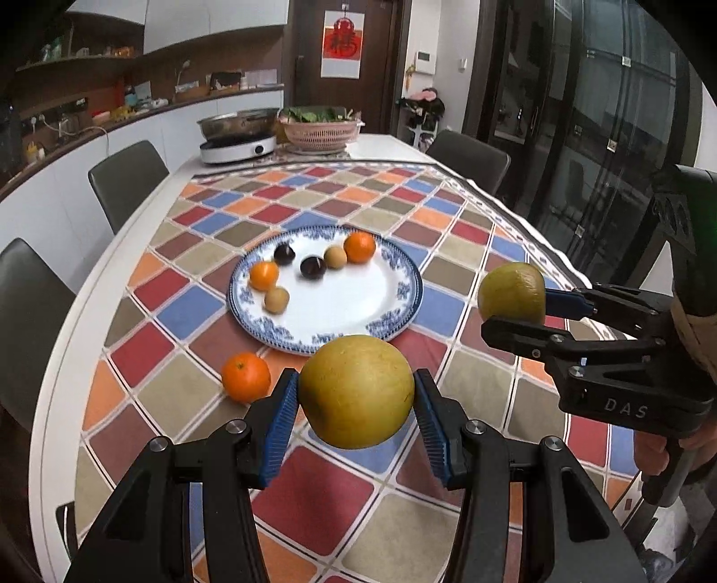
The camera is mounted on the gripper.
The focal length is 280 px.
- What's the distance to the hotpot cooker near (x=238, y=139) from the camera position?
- Roughly 63.4 cm
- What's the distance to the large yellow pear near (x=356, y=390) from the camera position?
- Roughly 8.8 cm
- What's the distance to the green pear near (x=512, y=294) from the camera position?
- Roughly 13.8 cm
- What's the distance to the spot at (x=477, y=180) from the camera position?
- Roughly 69.8 cm
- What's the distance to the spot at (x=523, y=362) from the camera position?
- Roughly 25.0 cm
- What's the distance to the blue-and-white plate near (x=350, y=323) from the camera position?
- Roughly 27.0 cm
